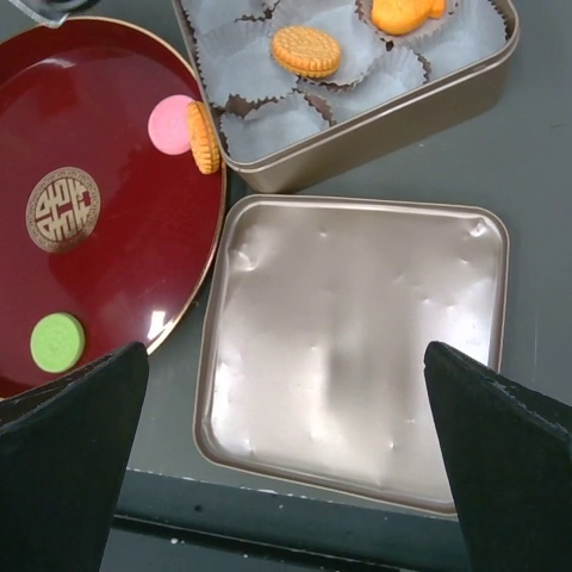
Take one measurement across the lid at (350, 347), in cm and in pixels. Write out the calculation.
True size ~ 19.1 cm
Opposite edges: (323, 487), (380, 200)
Apparent size = sqrt((380 - 323)**2 + (487 - 200)**2) = 293 px
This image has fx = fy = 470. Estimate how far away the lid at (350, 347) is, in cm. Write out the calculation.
Distance from the camera = focal length * true size / apparent size = 470 * 19.1 / 293 = 30.6 cm
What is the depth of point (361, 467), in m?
0.29
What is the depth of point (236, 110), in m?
0.32
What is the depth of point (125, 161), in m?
0.36
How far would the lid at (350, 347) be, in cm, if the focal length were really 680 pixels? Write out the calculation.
Distance from the camera = focal length * true size / apparent size = 680 * 19.1 / 293 = 44.3 cm
